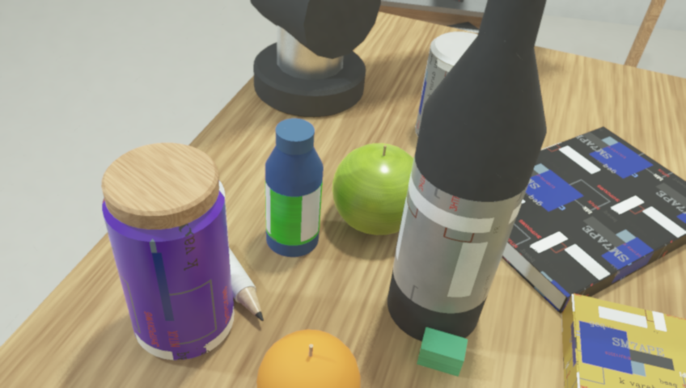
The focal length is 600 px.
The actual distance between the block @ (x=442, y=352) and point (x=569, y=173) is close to 26.8 centimeters.
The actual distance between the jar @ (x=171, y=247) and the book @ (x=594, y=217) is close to 39.2 centimeters.
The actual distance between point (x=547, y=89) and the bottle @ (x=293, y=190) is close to 44.4 centimeters.
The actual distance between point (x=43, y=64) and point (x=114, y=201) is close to 247.7 centimeters.
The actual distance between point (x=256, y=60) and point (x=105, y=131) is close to 166.6 centimeters.
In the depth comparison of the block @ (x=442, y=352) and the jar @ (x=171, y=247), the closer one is the jar.
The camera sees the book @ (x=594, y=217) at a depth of 55.9 centimeters.
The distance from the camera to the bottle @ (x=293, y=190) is 47.1 centimeters.
